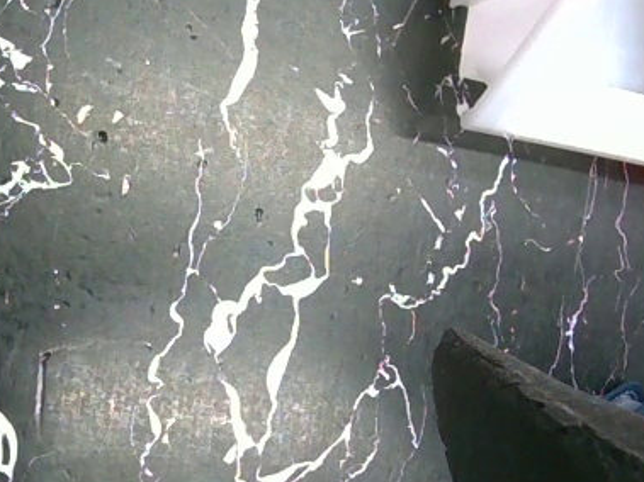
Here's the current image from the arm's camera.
how much deeper in the frame is point (x=457, y=162) than point (x=537, y=460)
No need to be exact.
Approximately 20 centimetres.
Tell me if the white bin at pixel (x=602, y=106) is beyond 50 centimetres from the camera. Yes or no?
No.
Estimate depth: point (x=250, y=16). No need to be exact.
Approximately 27 centimetres.
For this image, determine the depth of point (x=514, y=138). No need to be exact.
Approximately 29 centimetres.
